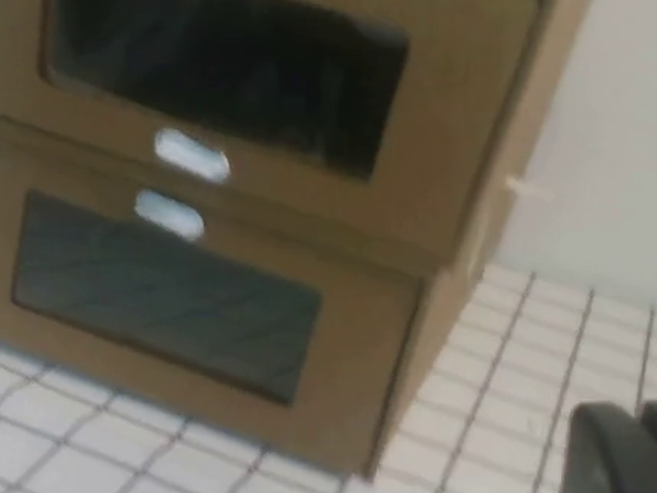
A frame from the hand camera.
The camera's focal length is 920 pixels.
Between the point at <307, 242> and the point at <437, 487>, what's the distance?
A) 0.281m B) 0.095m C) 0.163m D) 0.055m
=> C
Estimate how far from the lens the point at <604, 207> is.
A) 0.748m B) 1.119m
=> A
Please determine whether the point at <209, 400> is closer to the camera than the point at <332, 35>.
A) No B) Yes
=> A
